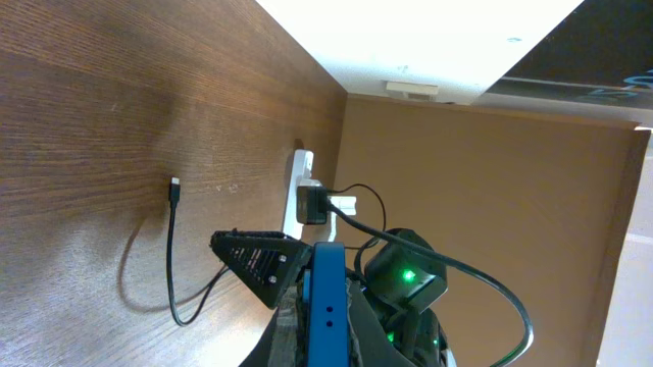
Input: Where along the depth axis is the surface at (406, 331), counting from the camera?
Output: about 33.5 cm
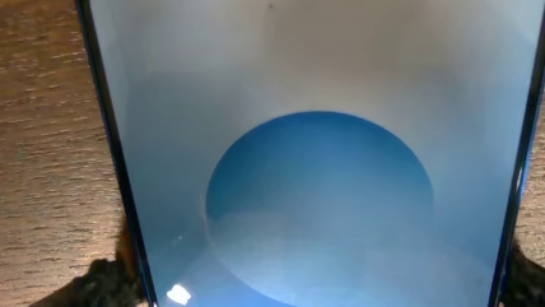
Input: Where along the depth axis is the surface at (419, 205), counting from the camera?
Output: about 7.7 cm
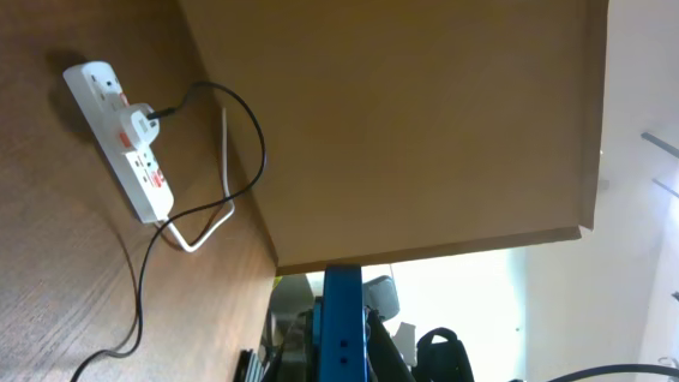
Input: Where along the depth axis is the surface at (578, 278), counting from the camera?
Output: about 295.6 cm
